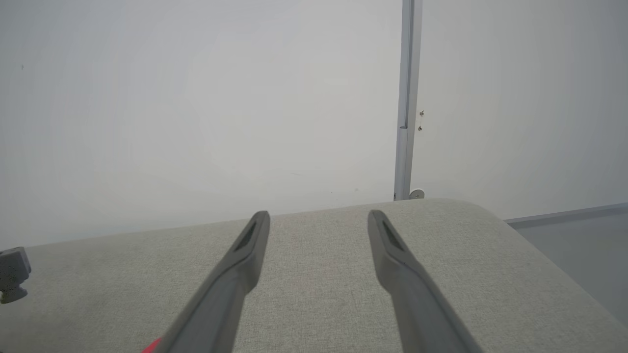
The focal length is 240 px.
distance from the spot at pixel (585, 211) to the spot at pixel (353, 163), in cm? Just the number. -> 90.9
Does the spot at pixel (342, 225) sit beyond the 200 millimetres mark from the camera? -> yes
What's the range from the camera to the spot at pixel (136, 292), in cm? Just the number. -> 32.5
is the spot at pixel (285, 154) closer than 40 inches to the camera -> yes
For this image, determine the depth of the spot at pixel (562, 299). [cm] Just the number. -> 26.0
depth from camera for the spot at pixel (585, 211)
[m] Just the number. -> 0.831
